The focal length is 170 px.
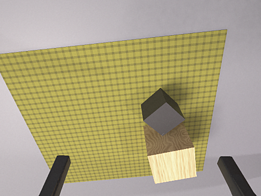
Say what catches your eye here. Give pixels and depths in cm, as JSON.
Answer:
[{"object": "block", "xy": [161, 112], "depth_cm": 21.4}]

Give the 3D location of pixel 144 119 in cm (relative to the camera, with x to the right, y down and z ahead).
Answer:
(1.7, 2.7, 22.0)

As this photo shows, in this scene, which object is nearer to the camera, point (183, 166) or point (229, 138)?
point (183, 166)

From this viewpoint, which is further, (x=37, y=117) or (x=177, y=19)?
(x=37, y=117)

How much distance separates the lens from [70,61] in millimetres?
217

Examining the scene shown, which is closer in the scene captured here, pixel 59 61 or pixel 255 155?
pixel 59 61

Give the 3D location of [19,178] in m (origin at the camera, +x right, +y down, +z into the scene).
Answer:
(-0.209, 0.153, 0.331)

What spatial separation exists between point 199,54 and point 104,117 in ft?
0.51

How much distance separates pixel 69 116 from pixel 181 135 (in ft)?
0.54

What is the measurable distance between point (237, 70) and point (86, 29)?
0.20m

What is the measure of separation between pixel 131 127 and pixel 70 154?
0.12 meters

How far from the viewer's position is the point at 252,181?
1.175 ft

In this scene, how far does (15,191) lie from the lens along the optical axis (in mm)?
350

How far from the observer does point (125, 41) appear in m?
0.21

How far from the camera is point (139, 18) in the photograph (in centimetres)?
19.5

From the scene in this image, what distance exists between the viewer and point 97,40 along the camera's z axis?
0.21 m

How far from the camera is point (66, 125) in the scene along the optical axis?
10.53 inches

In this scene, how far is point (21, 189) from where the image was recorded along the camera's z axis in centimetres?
34.8
